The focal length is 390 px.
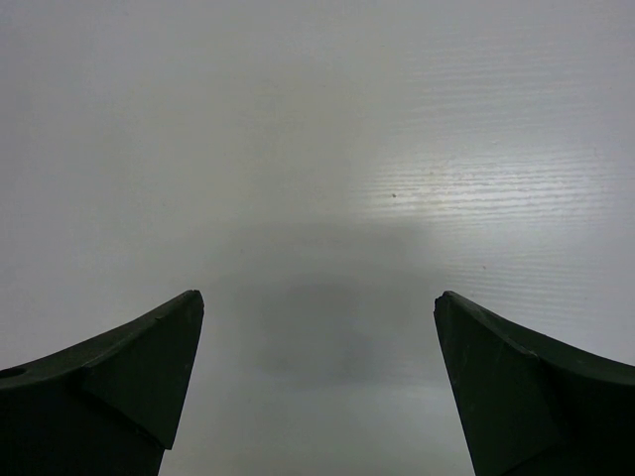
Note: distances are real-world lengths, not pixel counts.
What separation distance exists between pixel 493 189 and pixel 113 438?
24.3cm

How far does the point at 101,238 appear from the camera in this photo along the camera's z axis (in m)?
0.31

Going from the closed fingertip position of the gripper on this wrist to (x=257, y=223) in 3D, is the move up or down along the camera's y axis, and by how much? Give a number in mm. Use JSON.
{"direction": "up", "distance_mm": 36}

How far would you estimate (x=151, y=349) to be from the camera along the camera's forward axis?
0.343 ft

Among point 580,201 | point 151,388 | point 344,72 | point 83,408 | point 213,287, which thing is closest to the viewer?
point 83,408

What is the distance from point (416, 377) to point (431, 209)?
0.380 ft

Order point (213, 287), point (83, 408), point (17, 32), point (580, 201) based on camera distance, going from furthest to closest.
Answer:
point (17, 32) → point (213, 287) → point (580, 201) → point (83, 408)

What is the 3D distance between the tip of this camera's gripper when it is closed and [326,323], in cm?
13.6

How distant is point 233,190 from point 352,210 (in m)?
0.09

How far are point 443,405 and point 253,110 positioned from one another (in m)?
0.25

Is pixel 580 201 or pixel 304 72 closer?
pixel 580 201

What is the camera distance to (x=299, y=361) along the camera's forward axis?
28.5 centimetres

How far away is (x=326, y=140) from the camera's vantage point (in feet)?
0.90

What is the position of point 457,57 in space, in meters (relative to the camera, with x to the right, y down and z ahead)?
(0.088, -0.122, 0.255)

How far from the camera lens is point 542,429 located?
78mm

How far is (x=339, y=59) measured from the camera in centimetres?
27.0

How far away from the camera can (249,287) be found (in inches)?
11.43

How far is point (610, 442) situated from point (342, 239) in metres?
0.22

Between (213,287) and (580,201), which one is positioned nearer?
(580,201)

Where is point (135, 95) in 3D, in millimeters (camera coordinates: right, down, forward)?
(-148, -115, 302)

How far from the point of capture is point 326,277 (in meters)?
0.28

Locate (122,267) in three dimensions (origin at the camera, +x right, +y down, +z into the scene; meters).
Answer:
(-0.162, 0.020, 0.311)

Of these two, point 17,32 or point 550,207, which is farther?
point 17,32

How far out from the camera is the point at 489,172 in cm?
25.4

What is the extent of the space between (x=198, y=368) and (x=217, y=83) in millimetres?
217

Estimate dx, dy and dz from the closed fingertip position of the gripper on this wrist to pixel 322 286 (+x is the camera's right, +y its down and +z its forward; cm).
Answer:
(0.1, 0.9, 13.0)

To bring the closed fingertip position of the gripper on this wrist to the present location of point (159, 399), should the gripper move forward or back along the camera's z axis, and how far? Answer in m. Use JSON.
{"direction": "back", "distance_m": 0.040}
